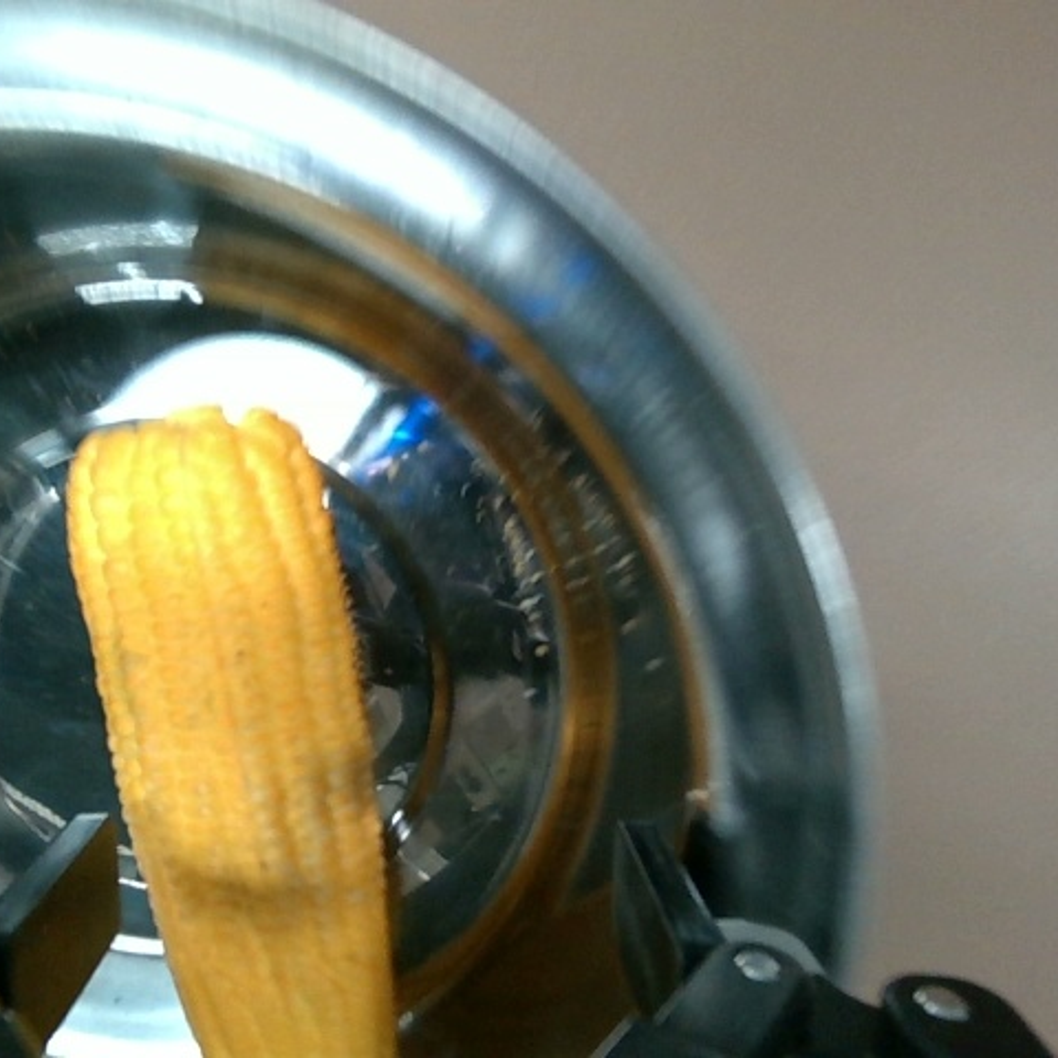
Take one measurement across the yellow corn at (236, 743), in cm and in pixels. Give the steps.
Real size ≈ 4.8 cm
Opposite edges: (115, 768), (364, 718)
Apparent size = sqrt((364 - 115)^2 + (768 - 718)^2) = 254 px
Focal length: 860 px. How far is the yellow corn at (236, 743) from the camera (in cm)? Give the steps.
Depth = focal length * real size / apparent size = 860 * 4.8 / 254 = 16.3 cm
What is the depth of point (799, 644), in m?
0.119
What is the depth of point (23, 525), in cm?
21.3
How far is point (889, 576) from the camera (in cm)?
25.9
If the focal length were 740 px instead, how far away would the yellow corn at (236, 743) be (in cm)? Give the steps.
Depth = focal length * real size / apparent size = 740 * 4.8 / 254 = 14.0 cm
